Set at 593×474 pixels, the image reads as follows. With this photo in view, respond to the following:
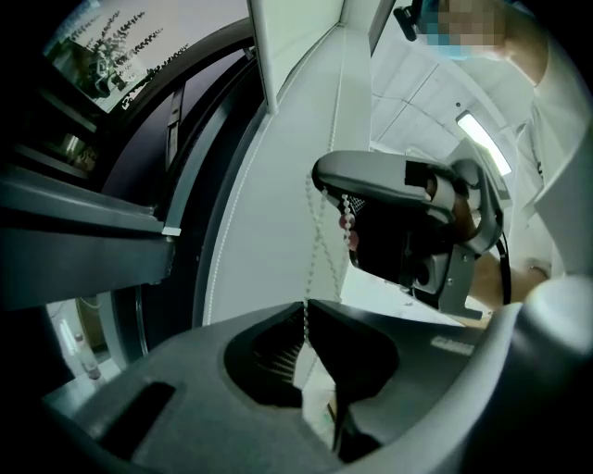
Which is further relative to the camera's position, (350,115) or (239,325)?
(350,115)

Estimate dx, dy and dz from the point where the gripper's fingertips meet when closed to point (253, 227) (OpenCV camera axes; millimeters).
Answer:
(-83, -69, 112)

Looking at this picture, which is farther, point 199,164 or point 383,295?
point 383,295

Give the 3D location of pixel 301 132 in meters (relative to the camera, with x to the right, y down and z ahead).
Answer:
(0.005, -0.200, 0.232)

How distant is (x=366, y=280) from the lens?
174.9 centimetres

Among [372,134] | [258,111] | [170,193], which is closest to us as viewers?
[170,193]

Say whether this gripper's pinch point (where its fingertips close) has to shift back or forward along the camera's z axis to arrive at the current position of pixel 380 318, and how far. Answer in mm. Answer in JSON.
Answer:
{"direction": "back", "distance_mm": 46}

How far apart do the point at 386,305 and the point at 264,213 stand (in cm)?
223.0

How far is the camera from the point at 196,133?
150mm

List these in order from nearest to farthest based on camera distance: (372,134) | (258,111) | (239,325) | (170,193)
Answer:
(239,325), (170,193), (258,111), (372,134)

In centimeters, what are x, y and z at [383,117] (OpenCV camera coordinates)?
(98.0, -139.9, 118.5)

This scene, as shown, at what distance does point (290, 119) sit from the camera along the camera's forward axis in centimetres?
23.3

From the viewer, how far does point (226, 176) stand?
19.6 cm

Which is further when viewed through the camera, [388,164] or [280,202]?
[280,202]

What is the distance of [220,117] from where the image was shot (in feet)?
0.537

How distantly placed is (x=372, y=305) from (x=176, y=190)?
2.212 metres

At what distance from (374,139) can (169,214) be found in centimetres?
227.3

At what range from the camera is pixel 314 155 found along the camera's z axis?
9.04 inches

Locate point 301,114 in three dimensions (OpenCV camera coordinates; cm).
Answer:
(0.5, -25.4, 23.5)

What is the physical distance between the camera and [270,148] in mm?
228

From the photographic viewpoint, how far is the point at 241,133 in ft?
0.645

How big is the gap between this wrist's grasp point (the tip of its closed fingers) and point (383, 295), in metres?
2.139

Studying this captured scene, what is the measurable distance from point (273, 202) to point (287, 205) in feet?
0.077

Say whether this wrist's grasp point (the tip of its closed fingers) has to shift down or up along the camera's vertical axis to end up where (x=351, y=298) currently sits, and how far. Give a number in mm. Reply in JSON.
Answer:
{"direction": "down", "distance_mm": 791}

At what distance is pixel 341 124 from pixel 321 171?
0.833 feet

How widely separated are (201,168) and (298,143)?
0.176 metres

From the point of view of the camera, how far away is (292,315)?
8.6 centimetres
